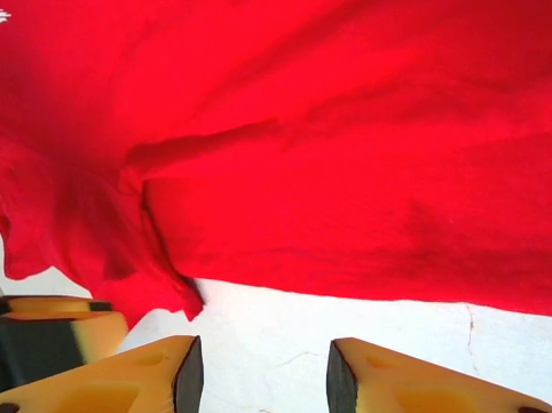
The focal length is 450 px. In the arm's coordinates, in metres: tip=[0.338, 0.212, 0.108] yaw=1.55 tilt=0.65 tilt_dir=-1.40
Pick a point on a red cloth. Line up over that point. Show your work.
Red cloth: pixel (377, 111)
Where the gripper would land: (424, 177)
Error right in the picture: about -0.021 m
Error up in the picture: about 0.019 m
Picture right, in the arm's axes = (cos(yaw), sin(yaw)) = (cos(1.55), sin(1.55)) = (0.021, 1.000)
Picture up, in the arm's axes = (-sin(yaw), cos(yaw)) = (-1.000, 0.021)
Move = error right * picture right + error up * picture up = -0.021 * (0.021, 1.000) + 0.019 * (-1.000, 0.021) = (-0.019, -0.021) m
Goal = tip + move = (0.338, 0.212) + (-0.019, -0.021) = (0.319, 0.191) m
Distance to move = sqrt((-0.019)^2 + (-0.021)^2) = 0.028 m
Lined up already (within 0.02 m)? 0.028 >= 0.02, so no
